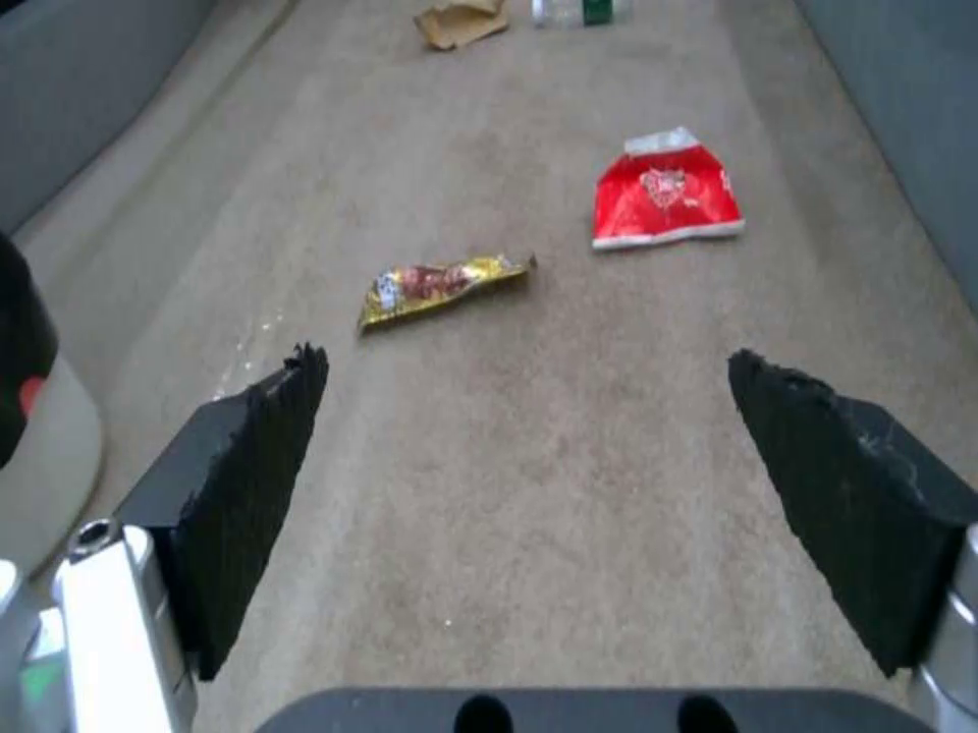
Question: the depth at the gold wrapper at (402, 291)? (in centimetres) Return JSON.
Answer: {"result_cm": 55.3}

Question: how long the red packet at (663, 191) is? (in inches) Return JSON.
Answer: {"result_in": 5.8}

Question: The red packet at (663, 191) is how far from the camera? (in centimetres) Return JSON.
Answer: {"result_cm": 54.9}

